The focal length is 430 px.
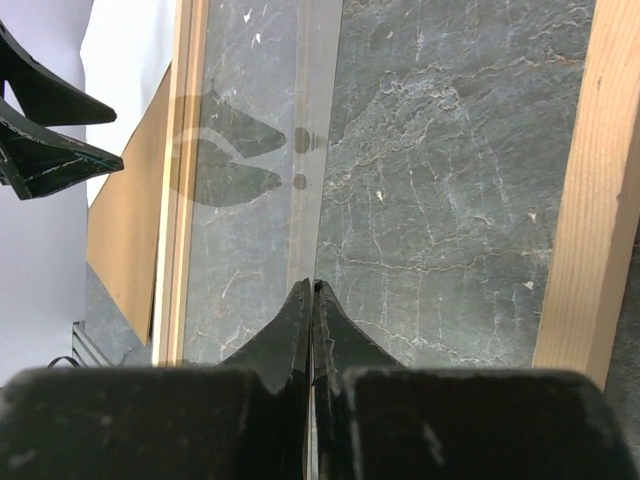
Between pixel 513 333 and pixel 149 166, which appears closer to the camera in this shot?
pixel 513 333

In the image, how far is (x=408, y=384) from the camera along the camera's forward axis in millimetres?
33

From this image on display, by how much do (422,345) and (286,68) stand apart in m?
0.183

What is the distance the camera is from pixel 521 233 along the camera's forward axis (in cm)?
15.4

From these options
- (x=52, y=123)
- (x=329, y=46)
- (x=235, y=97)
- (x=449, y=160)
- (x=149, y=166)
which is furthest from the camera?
(x=149, y=166)

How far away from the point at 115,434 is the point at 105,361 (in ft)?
2.120

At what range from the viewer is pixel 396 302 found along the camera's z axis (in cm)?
19.8

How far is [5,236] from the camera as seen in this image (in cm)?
69.5

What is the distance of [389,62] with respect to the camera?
20.2cm

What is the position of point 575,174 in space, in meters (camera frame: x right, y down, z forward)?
(0.072, -0.019, 0.122)

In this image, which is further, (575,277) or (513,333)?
(513,333)

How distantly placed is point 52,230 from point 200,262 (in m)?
0.525

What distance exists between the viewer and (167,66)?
410 millimetres

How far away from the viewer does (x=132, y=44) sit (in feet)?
1.654

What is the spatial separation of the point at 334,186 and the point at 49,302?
0.716m

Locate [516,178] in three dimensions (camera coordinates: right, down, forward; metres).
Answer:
(0.071, -0.022, 0.156)

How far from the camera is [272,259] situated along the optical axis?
27.6 cm
